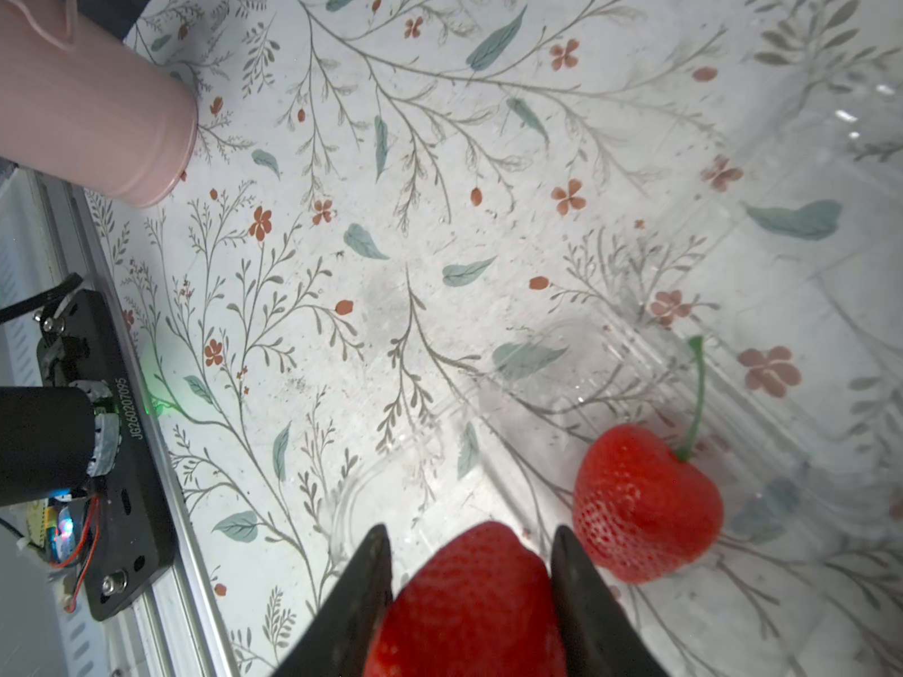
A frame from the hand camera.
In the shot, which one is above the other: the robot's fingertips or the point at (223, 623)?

the robot's fingertips

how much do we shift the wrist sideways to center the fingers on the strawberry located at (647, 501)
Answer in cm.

5 to the right

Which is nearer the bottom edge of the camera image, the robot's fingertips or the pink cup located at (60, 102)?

the robot's fingertips

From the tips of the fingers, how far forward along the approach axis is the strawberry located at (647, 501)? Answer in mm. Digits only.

18

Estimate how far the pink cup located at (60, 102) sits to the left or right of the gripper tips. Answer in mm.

222 to the left

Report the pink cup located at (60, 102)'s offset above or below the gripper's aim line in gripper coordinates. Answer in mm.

100 up

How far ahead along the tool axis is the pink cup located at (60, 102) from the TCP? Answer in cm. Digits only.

17

